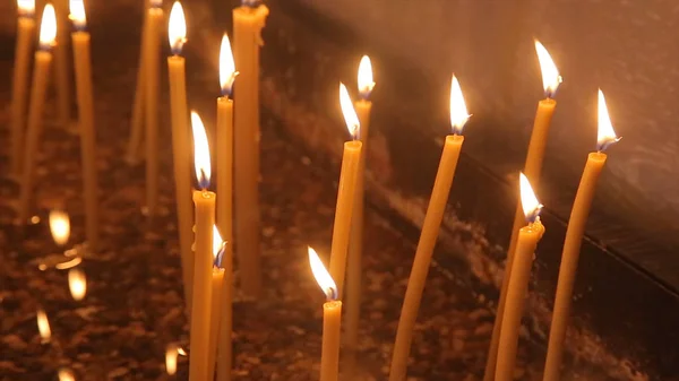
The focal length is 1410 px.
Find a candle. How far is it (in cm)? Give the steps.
Pixel: (358, 211)
Opposite edges: (351, 349), (367, 55)
Size in the image = sqrt((367 - 351)^2 + (349 - 55)^2) = 294 px
Actual size ≈ 14.8 cm
Distance = focal length * actual size / size in the image = 1410 * 14.8 / 294 = 71.0 cm
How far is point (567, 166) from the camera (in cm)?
70.3
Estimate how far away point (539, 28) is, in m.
0.700
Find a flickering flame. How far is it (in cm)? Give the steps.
Pixel: (200, 152)
Opposite edges: (194, 111), (205, 188)
Size in the image = sqrt((205 - 194)^2 + (188 - 111)^2) = 78 px
Actual size ≈ 3.3 cm
Distance = focal length * actual size / size in the image = 1410 * 3.3 / 78 = 59.7 cm
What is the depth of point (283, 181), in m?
0.844
